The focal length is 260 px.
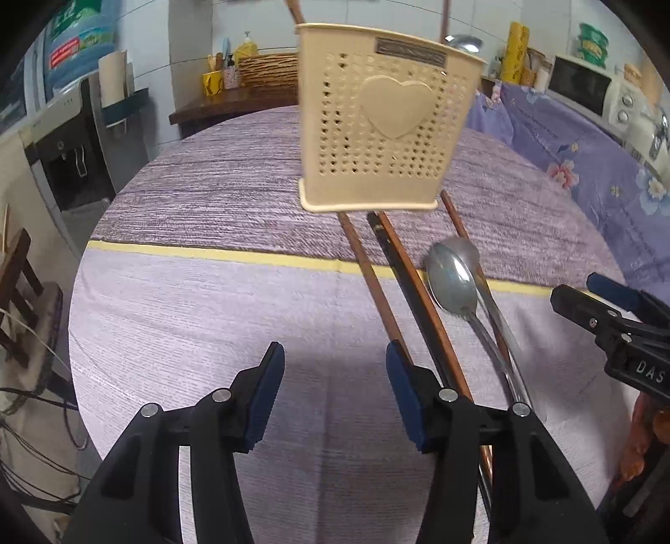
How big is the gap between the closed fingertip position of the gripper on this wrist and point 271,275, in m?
0.07

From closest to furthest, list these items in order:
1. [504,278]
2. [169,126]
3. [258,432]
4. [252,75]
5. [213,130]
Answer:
[258,432] → [504,278] → [213,130] → [252,75] → [169,126]

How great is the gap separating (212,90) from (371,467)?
1.17m

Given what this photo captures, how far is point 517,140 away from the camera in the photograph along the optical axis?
0.70m

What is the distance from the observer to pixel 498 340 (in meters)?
0.14

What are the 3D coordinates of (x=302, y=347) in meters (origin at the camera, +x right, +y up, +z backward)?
(-0.018, -0.036, -0.137)

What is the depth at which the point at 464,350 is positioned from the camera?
14.0 centimetres

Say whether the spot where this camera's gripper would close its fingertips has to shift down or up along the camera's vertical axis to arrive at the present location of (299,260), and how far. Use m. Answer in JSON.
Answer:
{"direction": "up", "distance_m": 0.049}

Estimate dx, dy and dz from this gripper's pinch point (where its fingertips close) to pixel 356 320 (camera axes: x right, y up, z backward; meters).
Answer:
(0.013, 0.011, -0.020)

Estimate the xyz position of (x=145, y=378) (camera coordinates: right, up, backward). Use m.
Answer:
(-0.111, -0.057, -0.112)

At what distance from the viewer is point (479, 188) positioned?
0.28 m

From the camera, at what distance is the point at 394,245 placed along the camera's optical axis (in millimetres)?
187

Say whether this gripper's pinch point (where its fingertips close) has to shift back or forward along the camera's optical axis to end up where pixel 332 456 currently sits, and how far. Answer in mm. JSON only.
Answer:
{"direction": "back", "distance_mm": 30}

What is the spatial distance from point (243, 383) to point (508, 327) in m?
0.17

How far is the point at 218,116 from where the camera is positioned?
629mm

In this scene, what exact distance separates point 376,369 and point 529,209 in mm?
311

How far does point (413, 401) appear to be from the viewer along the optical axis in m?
0.07

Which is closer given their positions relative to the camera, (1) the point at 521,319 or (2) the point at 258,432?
(2) the point at 258,432

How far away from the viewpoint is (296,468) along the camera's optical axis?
0.10 metres

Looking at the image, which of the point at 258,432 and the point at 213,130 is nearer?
the point at 258,432

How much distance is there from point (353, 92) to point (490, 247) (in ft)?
0.57

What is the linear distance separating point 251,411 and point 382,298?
11.3 centimetres

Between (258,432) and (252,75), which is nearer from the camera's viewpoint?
(258,432)

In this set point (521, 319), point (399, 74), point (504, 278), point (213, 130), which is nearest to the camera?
point (399, 74)

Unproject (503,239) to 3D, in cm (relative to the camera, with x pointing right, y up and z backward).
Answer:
(16.7, 4.2, -21.5)

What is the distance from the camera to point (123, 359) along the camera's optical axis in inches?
4.57

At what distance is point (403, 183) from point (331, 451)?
0.20 meters
